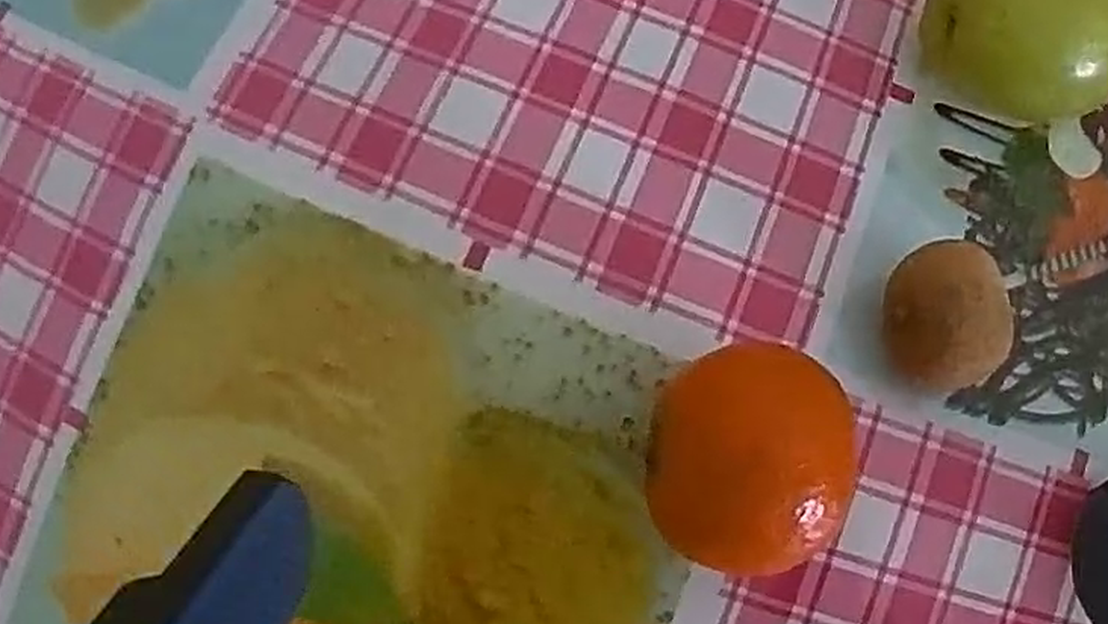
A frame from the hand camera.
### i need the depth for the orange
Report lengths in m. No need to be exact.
0.13

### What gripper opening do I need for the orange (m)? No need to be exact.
0.03

